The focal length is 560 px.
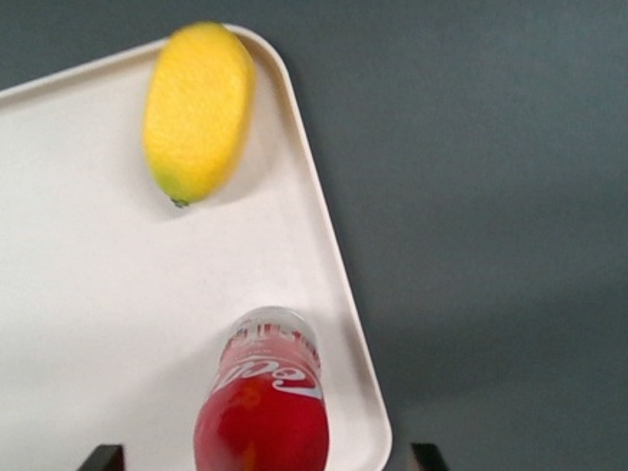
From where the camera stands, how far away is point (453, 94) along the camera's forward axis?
30.5 centimetres

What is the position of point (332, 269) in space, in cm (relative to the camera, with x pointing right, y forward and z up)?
(1.0, 30.7, -1.9)

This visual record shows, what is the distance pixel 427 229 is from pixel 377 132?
60mm

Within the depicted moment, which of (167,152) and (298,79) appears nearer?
(167,152)

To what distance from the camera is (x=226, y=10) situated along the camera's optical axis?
0.29 metres

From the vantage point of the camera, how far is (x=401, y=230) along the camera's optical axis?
1.015 ft

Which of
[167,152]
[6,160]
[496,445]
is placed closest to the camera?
[167,152]

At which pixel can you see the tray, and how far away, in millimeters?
(16, 315), 299 millimeters

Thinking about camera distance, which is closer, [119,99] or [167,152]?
[167,152]

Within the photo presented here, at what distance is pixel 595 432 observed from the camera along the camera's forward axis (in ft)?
1.08

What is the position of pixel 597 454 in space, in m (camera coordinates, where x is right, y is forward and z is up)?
(0.171, 0.330, -0.133)

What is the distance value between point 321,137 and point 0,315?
20.2cm

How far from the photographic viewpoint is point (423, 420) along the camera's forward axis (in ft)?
1.05

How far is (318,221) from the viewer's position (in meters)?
0.30

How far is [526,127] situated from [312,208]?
0.12m

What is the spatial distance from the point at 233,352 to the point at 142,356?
0.256 ft

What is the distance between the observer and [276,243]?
0.997 ft

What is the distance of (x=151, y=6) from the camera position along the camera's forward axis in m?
0.29
